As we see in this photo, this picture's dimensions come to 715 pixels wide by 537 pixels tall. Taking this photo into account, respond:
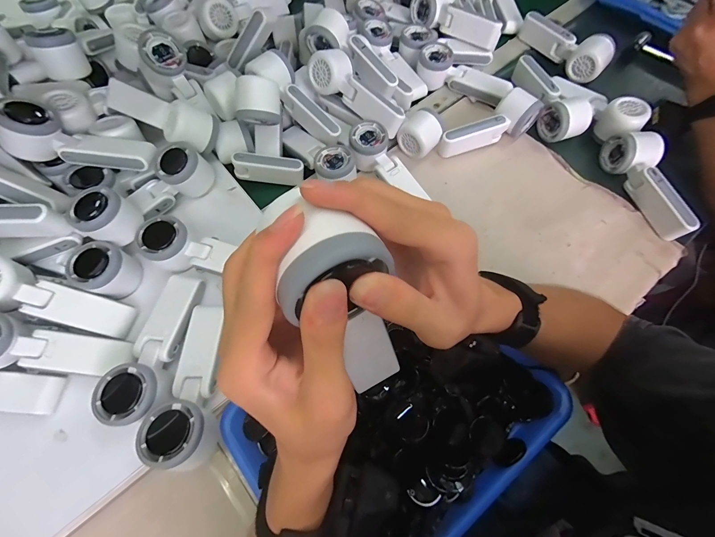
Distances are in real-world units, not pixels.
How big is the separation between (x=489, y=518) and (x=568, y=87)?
67.1 centimetres

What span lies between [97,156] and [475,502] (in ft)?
2.01

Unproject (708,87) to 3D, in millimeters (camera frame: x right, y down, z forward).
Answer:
(498, -257, 456)

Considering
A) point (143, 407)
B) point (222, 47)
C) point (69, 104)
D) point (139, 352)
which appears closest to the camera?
point (143, 407)

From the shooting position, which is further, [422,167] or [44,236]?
[422,167]

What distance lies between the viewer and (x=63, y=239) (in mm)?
383

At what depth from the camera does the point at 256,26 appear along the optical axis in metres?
0.48

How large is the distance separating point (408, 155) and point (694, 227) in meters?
0.40

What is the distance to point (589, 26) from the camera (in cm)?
65.6

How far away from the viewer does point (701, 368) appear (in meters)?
0.26

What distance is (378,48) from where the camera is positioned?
0.57 meters

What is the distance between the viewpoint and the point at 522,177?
0.50m

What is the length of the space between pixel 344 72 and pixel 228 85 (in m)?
0.17

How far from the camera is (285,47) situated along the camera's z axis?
1.880 ft

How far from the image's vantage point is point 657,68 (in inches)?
23.11

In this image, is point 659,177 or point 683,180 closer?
point 659,177

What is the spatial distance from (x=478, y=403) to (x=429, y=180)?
326 mm

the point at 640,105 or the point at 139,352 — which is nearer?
the point at 139,352

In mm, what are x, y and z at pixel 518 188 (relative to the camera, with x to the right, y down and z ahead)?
(249, -123, 496)

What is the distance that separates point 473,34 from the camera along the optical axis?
56.3 cm

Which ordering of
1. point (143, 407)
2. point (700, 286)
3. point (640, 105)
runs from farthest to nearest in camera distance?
point (700, 286)
point (640, 105)
point (143, 407)

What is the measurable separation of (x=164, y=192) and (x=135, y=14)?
0.40m

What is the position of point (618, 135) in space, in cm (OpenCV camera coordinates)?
(38.9, -19.8, 47.9)
